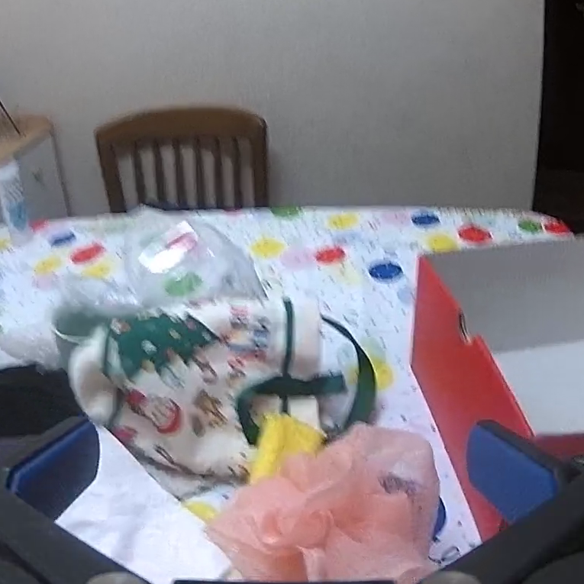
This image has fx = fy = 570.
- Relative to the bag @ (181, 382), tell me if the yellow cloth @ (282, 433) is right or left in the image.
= right
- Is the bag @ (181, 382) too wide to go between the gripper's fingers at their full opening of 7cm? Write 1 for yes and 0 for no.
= 1
